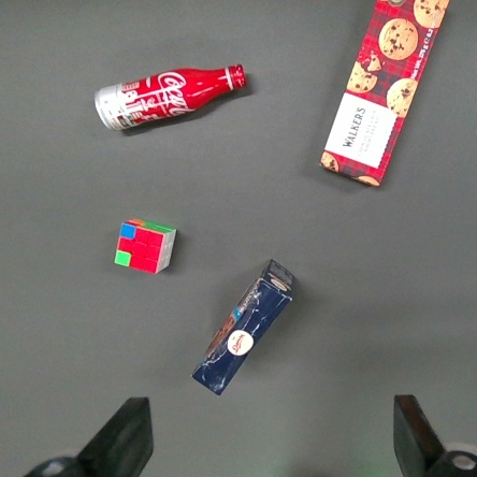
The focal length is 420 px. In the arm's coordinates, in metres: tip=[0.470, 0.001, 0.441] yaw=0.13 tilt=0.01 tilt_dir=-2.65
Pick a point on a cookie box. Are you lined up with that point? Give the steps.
Cookie box: pixel (384, 81)
Where the gripper would land: (291, 251)
Offset right in the picture ≈ 0.112 m
Offset up in the picture ≈ 0.205 m
Picture right, in the arm's axes = (cos(yaw), sin(yaw)) = (cos(0.13), sin(0.13)) = (0.992, 0.130)
Picture up, in the arm's axes = (-sin(yaw), cos(yaw)) = (-0.130, 0.992)
Move = offset right × picture right + offset up × picture up = 0.112 × (0.992, 0.130) + 0.205 × (-0.130, 0.992) = (0.084, 0.218) m
Goal = tip + move = (0.470, 0.001) + (0.084, 0.218) = (0.554, 0.219) m
Distance to move = √(0.084² + 0.218²) = 0.234 m
Lined up (within 0.02 m)? 0.234 ≥ 0.02, so no
